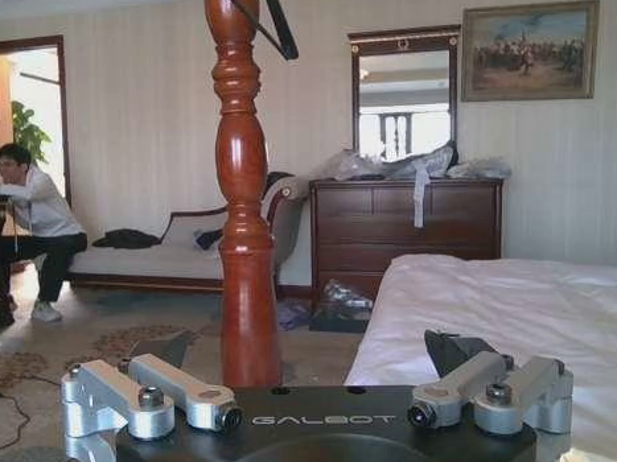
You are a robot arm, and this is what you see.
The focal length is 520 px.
Input: Estimate the camera's range to pixel (210, 231). In m, please.
Output: 3.75 m from the camera.
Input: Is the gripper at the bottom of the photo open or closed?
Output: Open
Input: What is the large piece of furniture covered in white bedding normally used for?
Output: Sleeping
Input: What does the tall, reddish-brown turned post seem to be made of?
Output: Polished wood
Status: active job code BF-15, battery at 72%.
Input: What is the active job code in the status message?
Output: The active job code is BF-15.
